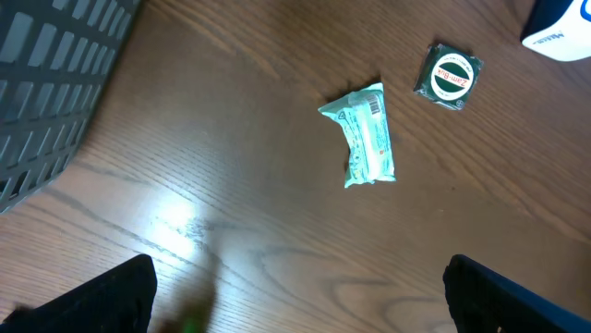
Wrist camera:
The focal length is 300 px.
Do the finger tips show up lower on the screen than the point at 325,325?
no
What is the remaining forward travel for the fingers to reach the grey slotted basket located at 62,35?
14.7 cm
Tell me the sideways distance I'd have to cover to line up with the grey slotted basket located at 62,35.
left: 15.8 cm
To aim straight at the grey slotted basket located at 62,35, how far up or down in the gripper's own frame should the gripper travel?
up: 6.4 cm
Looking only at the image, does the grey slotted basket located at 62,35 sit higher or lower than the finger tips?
higher
